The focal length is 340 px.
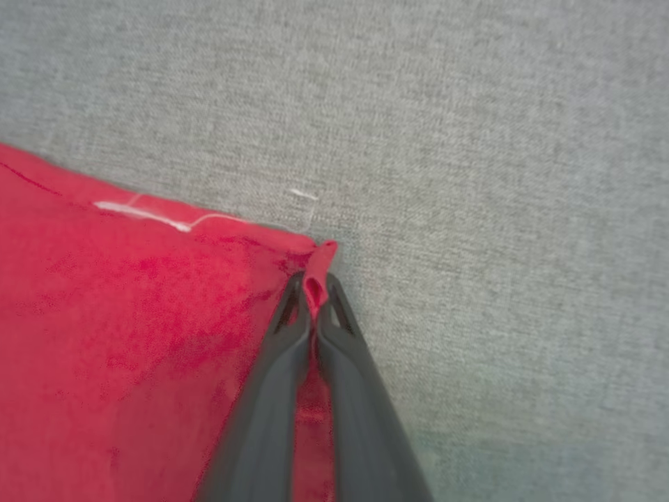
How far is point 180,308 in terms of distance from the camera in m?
0.095

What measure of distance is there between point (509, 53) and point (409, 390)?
0.346 feet

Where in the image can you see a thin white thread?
(161, 218)

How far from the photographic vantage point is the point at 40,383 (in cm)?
9.1

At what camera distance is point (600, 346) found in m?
0.105

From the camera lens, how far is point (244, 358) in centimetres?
9.5

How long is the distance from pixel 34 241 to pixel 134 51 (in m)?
0.066

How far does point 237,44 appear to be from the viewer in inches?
4.00

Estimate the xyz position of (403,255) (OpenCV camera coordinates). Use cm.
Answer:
(2.0, 0.1, 10.2)

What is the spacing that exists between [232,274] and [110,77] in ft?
0.240

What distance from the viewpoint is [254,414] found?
5.9 cm

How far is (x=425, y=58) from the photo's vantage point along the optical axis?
0.106 m

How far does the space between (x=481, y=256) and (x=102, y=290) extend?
0.364 ft

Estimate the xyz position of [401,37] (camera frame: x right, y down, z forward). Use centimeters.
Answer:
(2.0, -6.5, 10.6)

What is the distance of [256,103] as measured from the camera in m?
0.101
